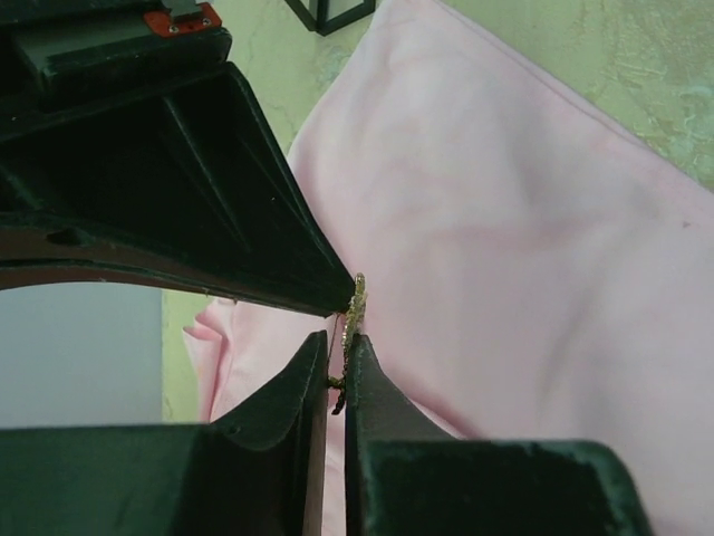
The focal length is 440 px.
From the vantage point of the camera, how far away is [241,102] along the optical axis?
12.8 centimetres

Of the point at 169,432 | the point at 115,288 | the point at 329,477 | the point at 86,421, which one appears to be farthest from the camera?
the point at 115,288

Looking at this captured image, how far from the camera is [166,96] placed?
11.4 cm

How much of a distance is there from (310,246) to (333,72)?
13.52 inches

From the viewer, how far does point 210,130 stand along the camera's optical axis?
0.13 metres

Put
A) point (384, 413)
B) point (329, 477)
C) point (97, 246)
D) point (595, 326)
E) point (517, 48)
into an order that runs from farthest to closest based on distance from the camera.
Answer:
1. point (329, 477)
2. point (517, 48)
3. point (595, 326)
4. point (97, 246)
5. point (384, 413)

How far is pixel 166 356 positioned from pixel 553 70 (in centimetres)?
55.4

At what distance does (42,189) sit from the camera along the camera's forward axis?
0.10 metres

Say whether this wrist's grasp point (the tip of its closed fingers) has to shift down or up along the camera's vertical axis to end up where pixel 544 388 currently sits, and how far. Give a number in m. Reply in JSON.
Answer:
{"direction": "down", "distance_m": 0.047}

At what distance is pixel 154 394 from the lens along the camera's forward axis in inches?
23.00

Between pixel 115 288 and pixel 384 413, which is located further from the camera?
pixel 115 288

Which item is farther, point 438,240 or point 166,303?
point 166,303

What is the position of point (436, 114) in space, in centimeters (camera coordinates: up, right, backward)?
(12.2, 5.7, -33.8)

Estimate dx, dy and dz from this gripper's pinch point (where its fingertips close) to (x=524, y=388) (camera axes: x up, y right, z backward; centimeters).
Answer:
(-4.9, 11.0, -12.6)

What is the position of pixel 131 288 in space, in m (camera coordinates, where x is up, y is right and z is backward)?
(-0.023, -0.318, -0.588)

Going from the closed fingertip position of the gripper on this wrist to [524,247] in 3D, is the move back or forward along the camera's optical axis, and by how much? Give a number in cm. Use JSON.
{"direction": "forward", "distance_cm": 13.4}

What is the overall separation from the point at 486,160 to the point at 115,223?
257 millimetres

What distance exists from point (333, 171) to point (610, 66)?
23.1 centimetres

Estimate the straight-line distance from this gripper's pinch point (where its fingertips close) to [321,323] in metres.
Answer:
0.25

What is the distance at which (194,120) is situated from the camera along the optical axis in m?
0.12

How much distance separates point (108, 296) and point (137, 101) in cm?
54.0

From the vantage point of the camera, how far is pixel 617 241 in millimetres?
249

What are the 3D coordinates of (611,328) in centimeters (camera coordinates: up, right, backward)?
(-3.3, 14.2, -24.7)

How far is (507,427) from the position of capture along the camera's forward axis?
27.8 cm

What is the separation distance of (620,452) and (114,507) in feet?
0.90

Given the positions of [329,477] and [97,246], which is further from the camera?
[329,477]

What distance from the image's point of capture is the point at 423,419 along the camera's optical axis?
77 millimetres
